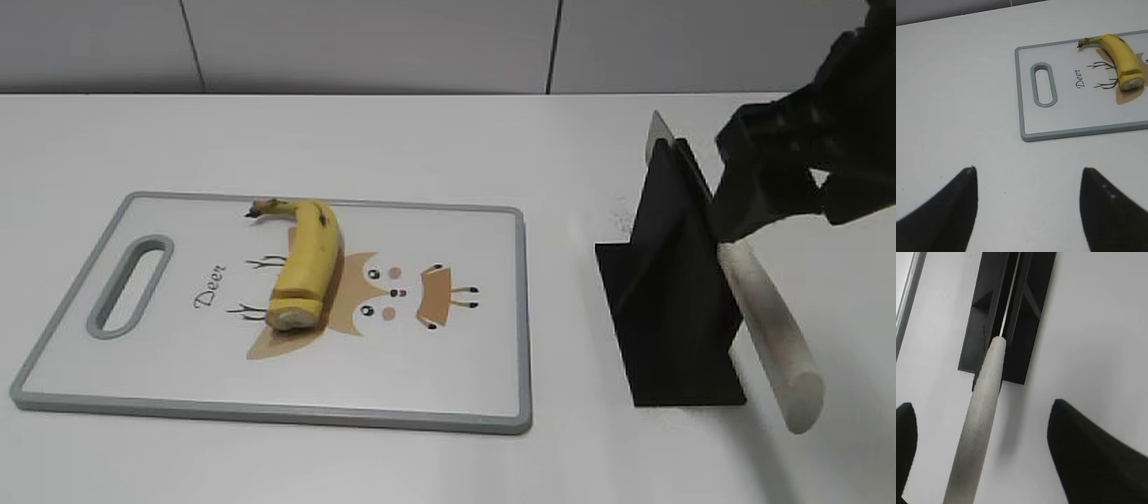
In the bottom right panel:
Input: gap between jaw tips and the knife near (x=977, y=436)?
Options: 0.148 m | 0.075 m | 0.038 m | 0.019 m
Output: 0.038 m
